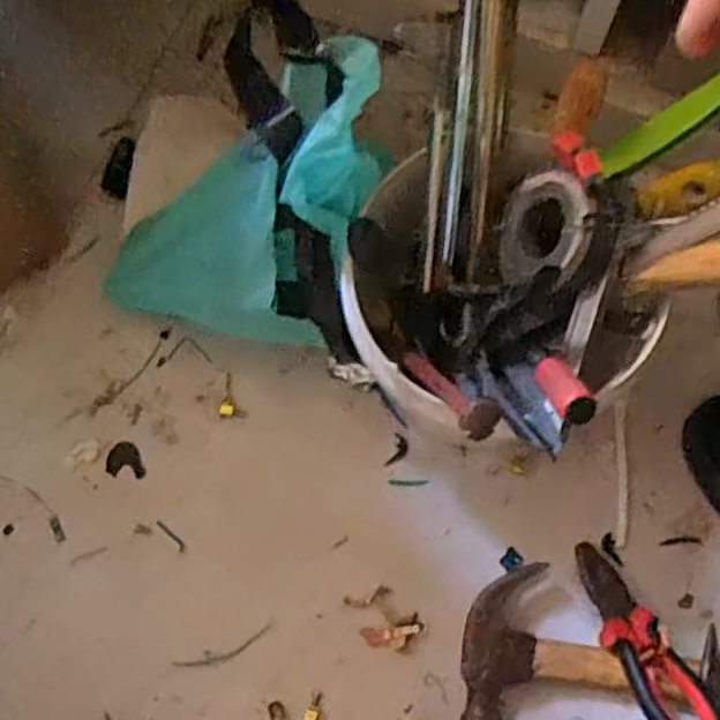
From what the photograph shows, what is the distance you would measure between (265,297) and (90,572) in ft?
0.89

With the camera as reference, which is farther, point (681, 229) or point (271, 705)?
point (271, 705)

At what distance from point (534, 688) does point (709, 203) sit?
14.79 inches

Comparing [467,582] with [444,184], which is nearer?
[444,184]

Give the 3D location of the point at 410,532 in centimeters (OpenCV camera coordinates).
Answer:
(4.2, 14.4, 64.1)

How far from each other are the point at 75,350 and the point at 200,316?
0.14 meters

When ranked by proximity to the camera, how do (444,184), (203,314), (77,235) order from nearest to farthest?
1. (444,184)
2. (203,314)
3. (77,235)

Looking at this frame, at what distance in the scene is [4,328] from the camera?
69.4 centimetres

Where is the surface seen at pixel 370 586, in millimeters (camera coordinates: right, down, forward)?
(9, 185, 628)

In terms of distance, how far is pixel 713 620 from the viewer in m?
0.61

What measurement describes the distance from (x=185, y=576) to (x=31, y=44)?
18.82 inches

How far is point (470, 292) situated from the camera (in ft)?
1.82

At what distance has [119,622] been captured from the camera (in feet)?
2.02

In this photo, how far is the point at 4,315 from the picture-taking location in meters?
0.69

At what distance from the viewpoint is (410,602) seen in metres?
0.62

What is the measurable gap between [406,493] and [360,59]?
34.5cm

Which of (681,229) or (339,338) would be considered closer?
(681,229)

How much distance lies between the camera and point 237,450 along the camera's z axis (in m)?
0.65

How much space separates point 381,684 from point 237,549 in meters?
0.16

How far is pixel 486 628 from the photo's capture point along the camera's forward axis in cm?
60.1

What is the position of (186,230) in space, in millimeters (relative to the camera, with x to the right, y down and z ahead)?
(-133, -99, 587)

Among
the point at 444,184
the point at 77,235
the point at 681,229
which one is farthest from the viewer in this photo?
the point at 77,235

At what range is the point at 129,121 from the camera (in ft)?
2.38
